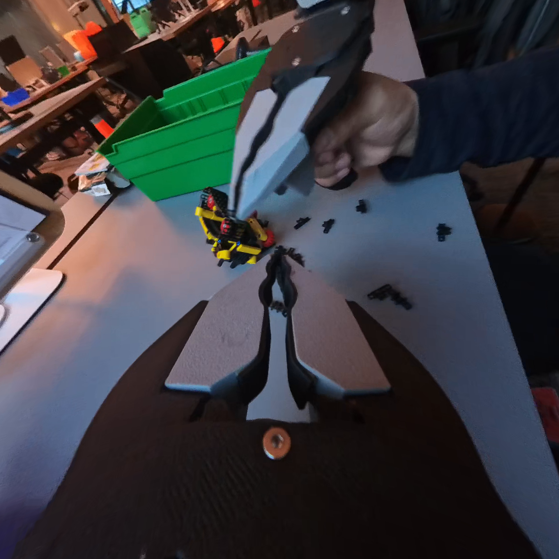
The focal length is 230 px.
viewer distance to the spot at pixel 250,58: 15.7 inches
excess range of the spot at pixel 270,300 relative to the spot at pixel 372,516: 2.9 inches
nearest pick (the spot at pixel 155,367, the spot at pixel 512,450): the spot at pixel 155,367
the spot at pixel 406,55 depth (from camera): 18.6 inches
